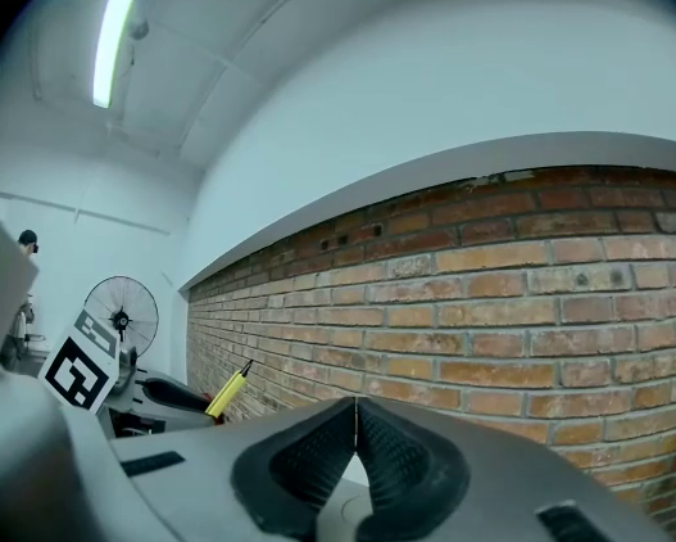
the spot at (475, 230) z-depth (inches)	13.8
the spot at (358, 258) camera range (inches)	20.9
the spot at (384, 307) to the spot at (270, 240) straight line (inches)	20.4
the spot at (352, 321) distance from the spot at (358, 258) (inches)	6.8
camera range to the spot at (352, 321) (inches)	19.5
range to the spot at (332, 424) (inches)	3.0
